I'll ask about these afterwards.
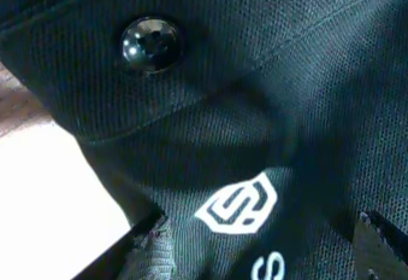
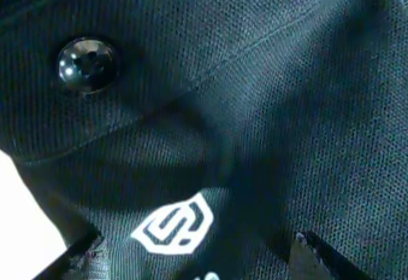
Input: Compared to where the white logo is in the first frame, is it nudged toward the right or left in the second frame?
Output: left
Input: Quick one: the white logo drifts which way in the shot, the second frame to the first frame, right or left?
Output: right
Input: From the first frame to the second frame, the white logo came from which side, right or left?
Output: right
